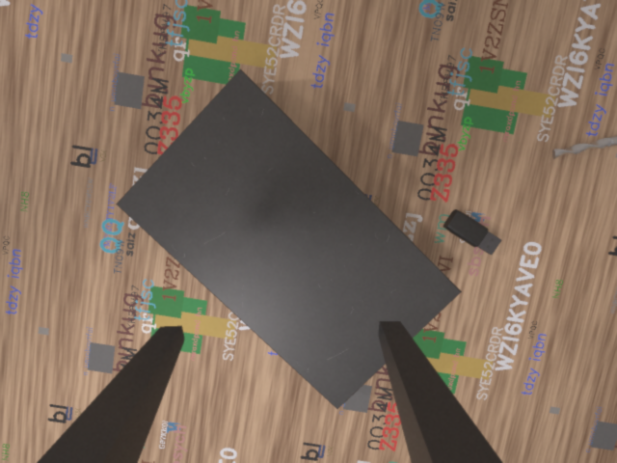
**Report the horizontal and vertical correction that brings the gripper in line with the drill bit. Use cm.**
right: 19.1 and up: 5.0

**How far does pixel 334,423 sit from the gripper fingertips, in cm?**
15.4

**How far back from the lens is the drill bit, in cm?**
22.4

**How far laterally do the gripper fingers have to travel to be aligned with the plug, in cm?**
right: 11.9

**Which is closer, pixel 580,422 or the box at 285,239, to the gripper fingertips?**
box

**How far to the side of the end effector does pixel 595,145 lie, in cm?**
right: 19.7

